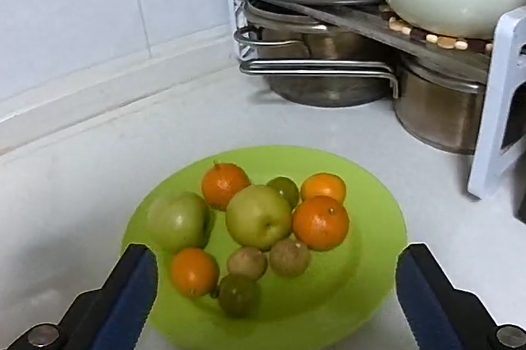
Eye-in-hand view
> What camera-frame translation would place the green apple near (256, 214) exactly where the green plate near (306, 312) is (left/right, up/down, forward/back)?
Right: 1.3 inches; down: 2.4 inches; back: 1.4 inches
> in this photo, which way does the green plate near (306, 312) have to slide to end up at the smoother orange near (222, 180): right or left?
Left
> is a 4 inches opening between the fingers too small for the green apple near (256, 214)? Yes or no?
No
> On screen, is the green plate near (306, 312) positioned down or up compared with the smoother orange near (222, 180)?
Down
